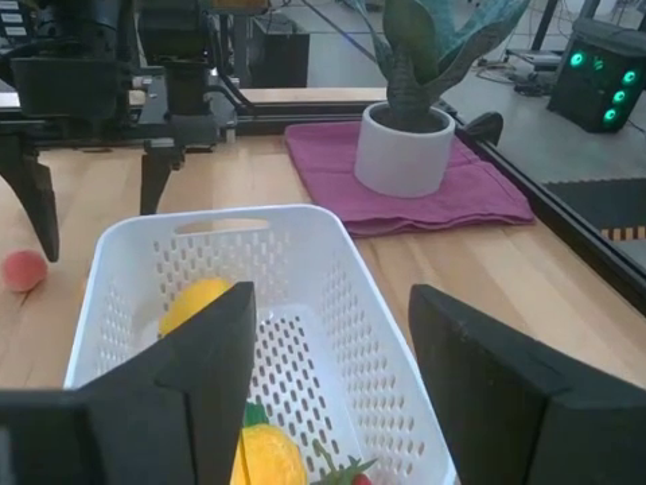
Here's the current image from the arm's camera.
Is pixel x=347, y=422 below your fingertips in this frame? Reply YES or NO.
YES.
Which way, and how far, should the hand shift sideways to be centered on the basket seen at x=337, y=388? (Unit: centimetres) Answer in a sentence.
The sideways correction needed to align the end effector with the basket seen at x=337, y=388 is 2.1 centimetres to the right.
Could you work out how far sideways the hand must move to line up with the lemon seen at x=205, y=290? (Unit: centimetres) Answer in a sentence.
With respect to the gripper tips, the lateral displacement of the lemon seen at x=205, y=290 is 6.6 centimetres to the left.
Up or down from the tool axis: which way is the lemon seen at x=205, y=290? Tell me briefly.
It's down.
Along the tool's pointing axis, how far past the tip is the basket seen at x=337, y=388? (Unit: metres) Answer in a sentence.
Along where the gripper points, the separation between its tips and the basket seen at x=337, y=388 is 0.134 metres.
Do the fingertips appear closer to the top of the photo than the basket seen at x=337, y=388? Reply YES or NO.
YES.
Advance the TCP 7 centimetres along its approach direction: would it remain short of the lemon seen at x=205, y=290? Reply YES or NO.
YES.
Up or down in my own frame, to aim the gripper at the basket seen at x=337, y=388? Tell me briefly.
It's down.
